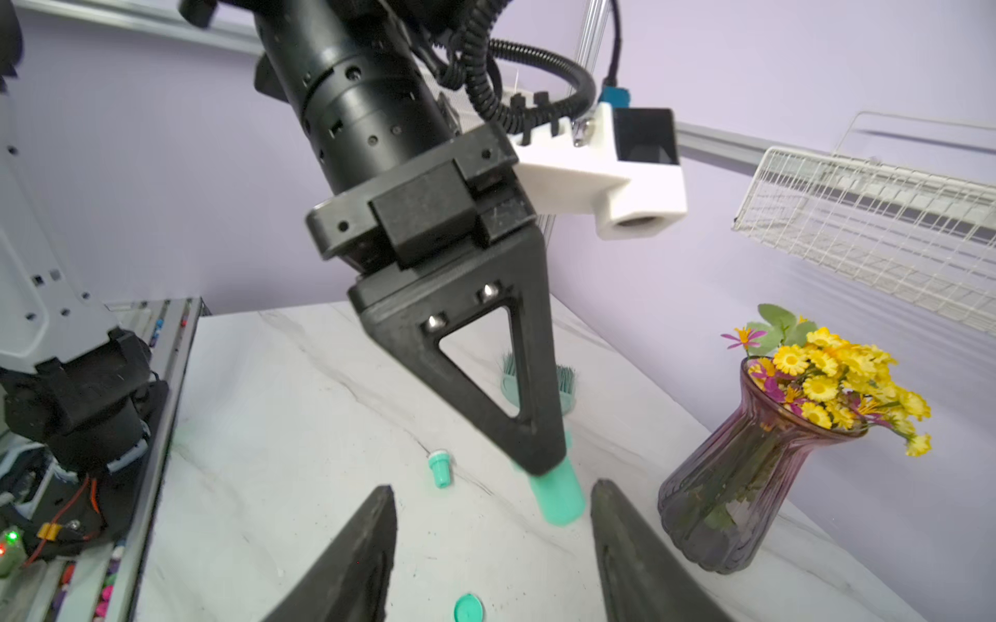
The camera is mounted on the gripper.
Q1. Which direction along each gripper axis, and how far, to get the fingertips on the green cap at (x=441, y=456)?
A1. left by 6.4 cm; down by 25.4 cm; forward by 23.6 cm

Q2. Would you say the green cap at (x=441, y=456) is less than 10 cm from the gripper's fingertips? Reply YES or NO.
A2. NO

